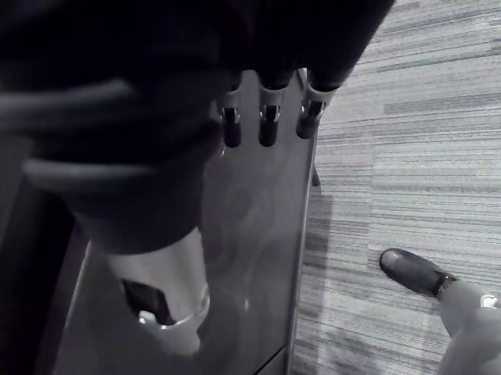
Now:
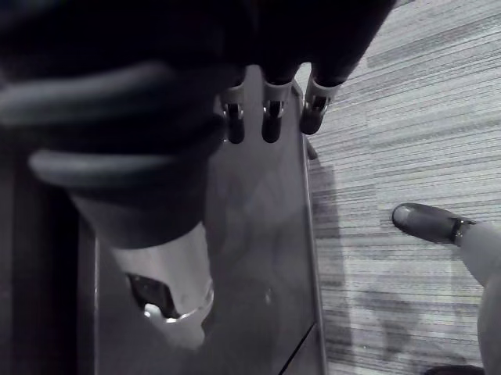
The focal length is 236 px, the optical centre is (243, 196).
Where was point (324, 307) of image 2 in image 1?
[296, 336]
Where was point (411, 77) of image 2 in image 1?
[422, 131]
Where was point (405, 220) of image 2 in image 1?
[392, 265]
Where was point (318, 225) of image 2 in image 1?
[307, 251]
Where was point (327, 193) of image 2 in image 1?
[322, 221]
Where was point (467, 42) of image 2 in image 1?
[480, 110]
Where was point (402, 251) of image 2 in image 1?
[384, 294]
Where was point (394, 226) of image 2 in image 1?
[380, 268]
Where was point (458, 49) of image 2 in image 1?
[470, 115]
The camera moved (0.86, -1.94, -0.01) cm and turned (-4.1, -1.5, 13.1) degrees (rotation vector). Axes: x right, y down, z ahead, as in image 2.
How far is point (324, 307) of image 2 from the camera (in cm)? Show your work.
Match in image 1: (296, 336)
Lens distortion: small
Corrected for the turn = (296, 336) rotated by (4.1, 1.5, -13.1) degrees = (328, 300)
Shift in y = 300 − 307 = -7 px, too small to triangulate
Estimated depth ≈ 61.2 cm
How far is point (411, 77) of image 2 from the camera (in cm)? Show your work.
Match in image 1: (422, 131)
Lens distortion: small
Corrected for the turn = (422, 131) rotated by (4.1, 1.5, -13.1) degrees = (415, 69)
Shift in y = 69 − 77 = -8 px, too small to triangulate
Estimated depth ≈ 59.6 cm
